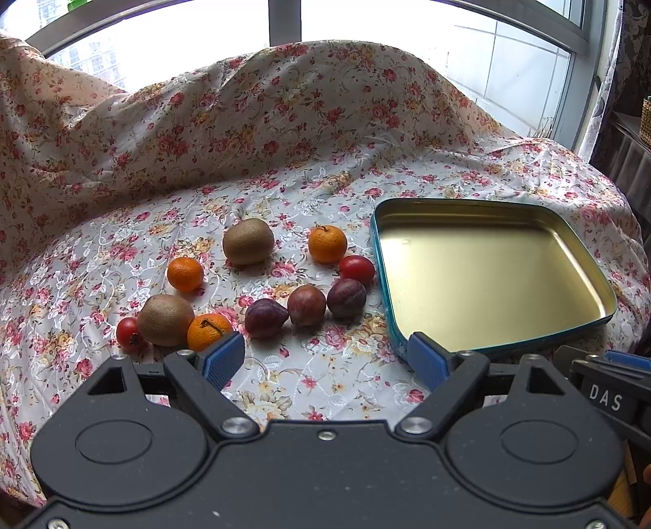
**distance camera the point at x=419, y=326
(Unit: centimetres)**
28.0 centimetres.

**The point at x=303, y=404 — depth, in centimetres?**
23.0 centimetres.

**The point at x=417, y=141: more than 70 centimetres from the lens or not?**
No.

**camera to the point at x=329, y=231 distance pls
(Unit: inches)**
12.8 inches.

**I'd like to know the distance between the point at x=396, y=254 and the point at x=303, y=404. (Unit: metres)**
0.198 metres.

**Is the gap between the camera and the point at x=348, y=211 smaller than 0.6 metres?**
Yes.

